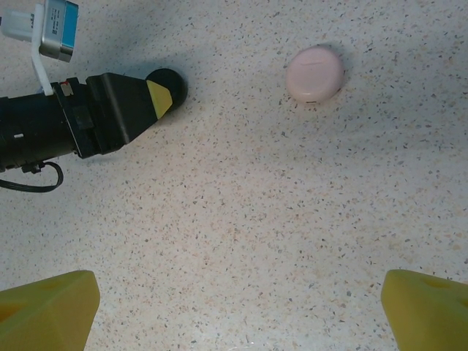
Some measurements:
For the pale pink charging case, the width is 4.8 cm.
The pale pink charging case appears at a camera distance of 24.1 cm.
